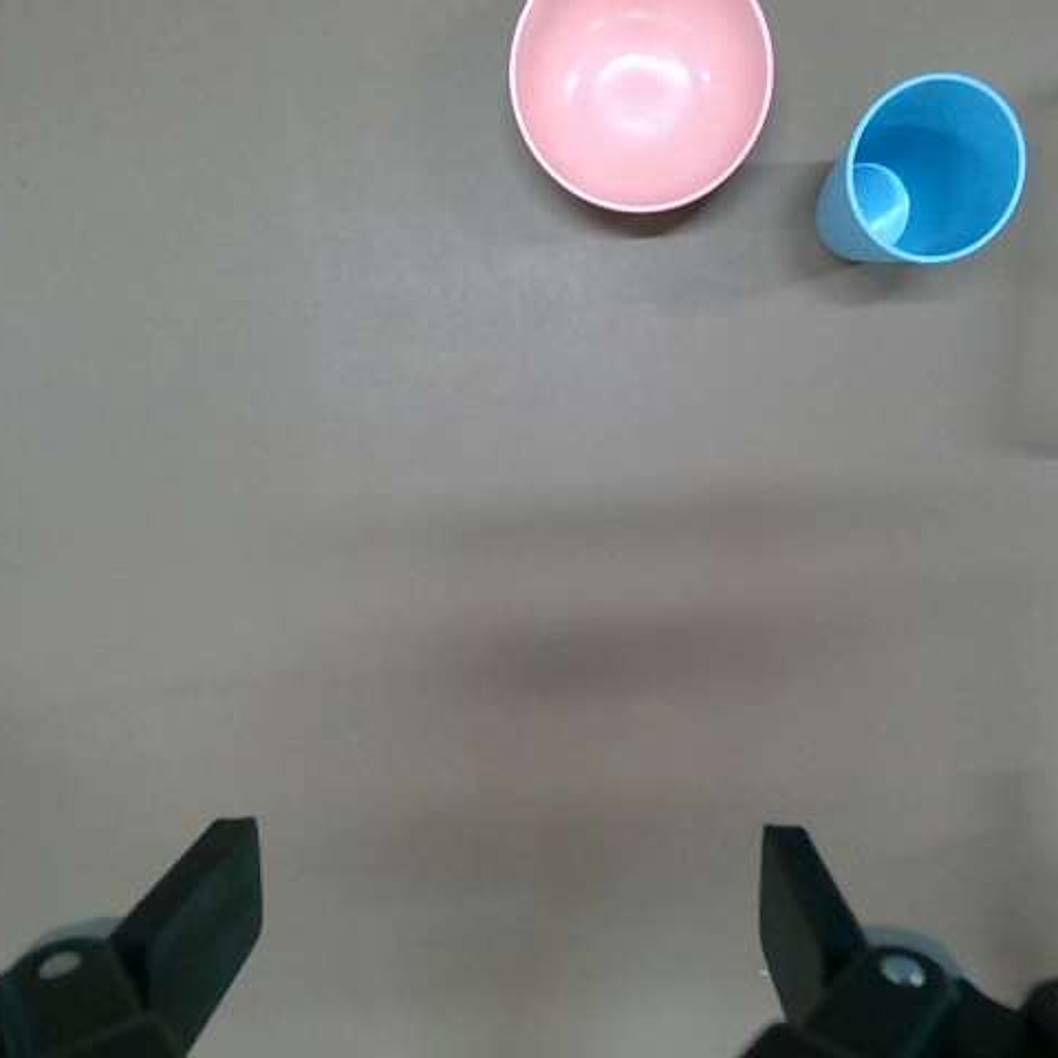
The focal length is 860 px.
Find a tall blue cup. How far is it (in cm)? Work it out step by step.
Position in the image: (924, 173)
Endpoints: (921, 76), (921, 263)
Size in the image = 263 - 76 = 187 px
Physical size ~ 9.5 cm
Distance = focal length * physical size / size in the image = 860 * 9.5 / 187 = 43.7 cm
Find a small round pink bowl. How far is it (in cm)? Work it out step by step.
Position in the image: (640, 100)
Endpoints: (514, 106), (768, 106)
Size in the image = 768 - 514 = 254 px
Physical size ~ 13.1 cm
Distance = focal length * physical size / size in the image = 860 * 13.1 / 254 = 44.4 cm
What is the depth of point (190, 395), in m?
0.51
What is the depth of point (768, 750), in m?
0.55
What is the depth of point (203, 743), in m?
0.55
